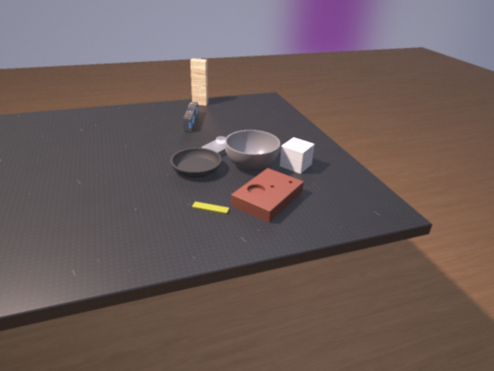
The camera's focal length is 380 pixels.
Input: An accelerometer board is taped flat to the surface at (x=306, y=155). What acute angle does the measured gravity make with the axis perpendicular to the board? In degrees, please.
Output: 89°
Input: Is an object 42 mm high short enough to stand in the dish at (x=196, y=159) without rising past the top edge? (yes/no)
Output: no
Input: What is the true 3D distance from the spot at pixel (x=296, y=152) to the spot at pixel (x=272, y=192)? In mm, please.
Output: 157 mm
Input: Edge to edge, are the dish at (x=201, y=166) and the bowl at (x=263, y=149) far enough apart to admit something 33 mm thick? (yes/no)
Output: no
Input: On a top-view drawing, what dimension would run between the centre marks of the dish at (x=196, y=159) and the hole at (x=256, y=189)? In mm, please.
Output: 193 mm
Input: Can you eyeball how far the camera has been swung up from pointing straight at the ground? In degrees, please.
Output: 58°
